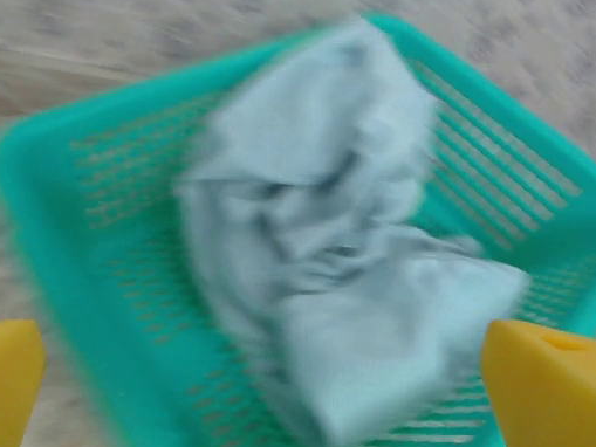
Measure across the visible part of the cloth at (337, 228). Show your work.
True size ≈ 20.9 cm
Edge pixels: (247, 81), (440, 394)
Size in the image = √((440 − 247)² + (394 − 81)²) = 368 px
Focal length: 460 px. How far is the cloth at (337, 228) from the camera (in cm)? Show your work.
Distance = focal length × true size ÷ size in the image = 460 × 20.9 ÷ 368 = 26.1 cm
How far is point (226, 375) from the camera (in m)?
0.280
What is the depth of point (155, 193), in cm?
32.1
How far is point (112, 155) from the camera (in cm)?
27.8
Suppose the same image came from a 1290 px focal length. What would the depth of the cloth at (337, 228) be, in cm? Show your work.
Distance = focal length × true size ÷ size in the image = 1290 × 20.9 ÷ 368 = 73.3 cm
